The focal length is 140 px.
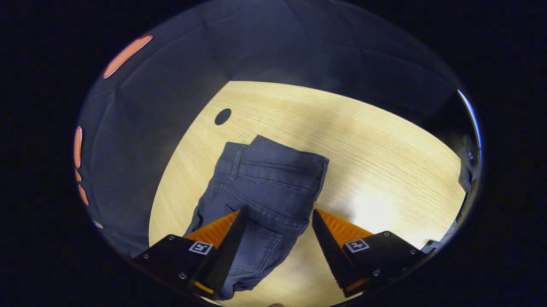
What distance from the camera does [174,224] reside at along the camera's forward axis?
0.27 m

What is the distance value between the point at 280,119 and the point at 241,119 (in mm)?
94

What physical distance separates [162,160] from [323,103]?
1.643 ft

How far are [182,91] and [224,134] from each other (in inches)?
8.67

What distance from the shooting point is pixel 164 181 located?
35.2cm

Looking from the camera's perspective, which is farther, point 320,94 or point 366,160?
point 320,94

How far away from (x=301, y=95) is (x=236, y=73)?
0.27m

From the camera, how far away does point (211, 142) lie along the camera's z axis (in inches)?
11.92

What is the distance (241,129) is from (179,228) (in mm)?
346

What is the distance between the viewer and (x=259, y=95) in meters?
0.30

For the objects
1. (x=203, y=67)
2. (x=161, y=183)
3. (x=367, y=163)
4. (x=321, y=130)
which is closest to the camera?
(x=367, y=163)

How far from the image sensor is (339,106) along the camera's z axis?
0.693 ft

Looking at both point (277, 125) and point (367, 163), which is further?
point (277, 125)

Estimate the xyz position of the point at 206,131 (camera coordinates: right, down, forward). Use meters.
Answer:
(-0.181, -0.078, 0.328)

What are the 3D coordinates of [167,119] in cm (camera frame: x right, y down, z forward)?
(-31.6, -12.6, 30.2)

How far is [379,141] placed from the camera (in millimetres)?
167

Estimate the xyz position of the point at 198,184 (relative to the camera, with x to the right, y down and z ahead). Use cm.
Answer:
(-17.6, 7.3, 27.6)

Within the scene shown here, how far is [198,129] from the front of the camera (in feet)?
1.14

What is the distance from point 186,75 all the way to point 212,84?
10.1 cm

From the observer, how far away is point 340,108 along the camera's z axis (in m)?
0.21

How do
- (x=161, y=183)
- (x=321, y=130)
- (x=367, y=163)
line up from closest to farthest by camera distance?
1. (x=367, y=163)
2. (x=321, y=130)
3. (x=161, y=183)

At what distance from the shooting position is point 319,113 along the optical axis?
222 mm

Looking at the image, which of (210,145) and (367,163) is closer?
(367,163)
